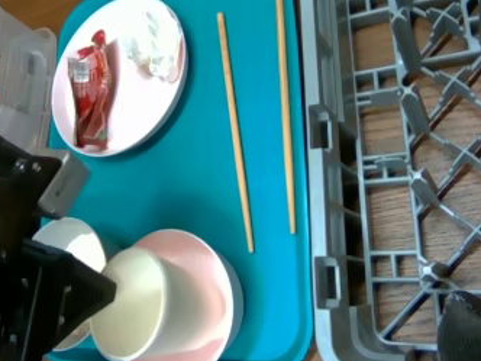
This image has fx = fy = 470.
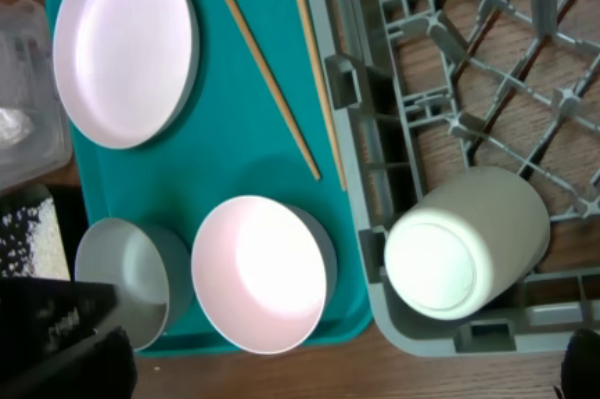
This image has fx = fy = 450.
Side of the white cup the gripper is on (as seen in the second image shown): left
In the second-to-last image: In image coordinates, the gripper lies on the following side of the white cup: right.
